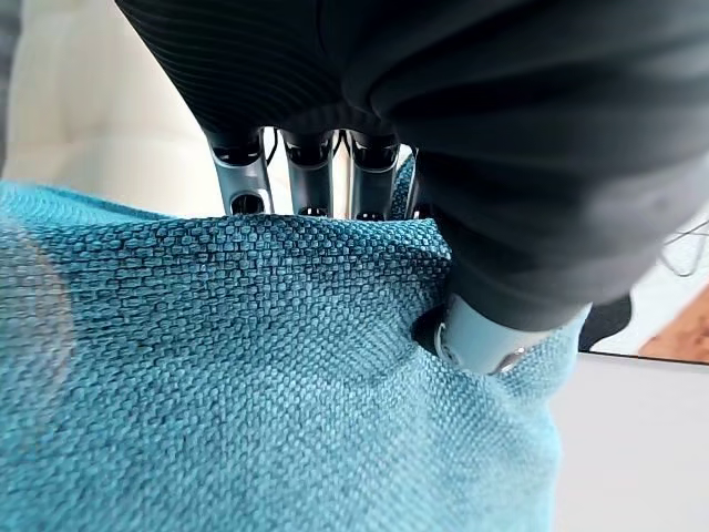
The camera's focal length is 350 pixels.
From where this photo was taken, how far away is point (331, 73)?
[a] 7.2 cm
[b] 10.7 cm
a
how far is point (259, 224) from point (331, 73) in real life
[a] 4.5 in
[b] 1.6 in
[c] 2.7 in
b
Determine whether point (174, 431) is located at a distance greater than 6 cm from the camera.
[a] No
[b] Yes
b
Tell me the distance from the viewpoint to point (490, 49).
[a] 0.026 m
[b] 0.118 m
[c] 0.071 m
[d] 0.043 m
d
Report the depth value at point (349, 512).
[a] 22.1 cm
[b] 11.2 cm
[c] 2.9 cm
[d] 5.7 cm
b
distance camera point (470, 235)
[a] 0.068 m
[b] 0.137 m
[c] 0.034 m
a
